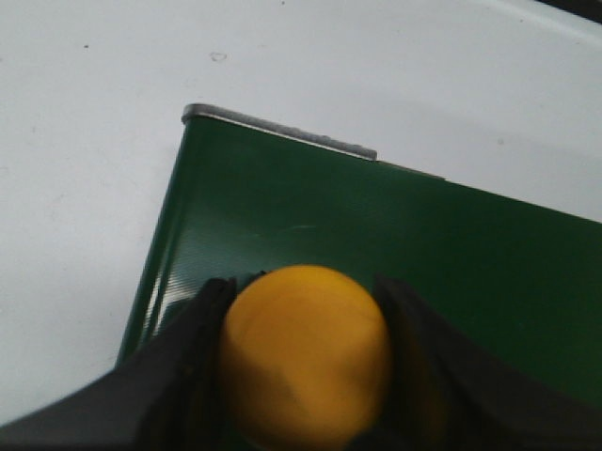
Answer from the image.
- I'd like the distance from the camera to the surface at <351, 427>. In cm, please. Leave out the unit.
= 9.8
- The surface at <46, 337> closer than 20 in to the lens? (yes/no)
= yes
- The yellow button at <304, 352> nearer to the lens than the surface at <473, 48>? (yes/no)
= yes
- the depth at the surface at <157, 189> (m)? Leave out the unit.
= 0.243
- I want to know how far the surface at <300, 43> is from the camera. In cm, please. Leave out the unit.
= 28.3
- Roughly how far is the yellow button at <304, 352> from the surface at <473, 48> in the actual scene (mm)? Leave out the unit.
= 276
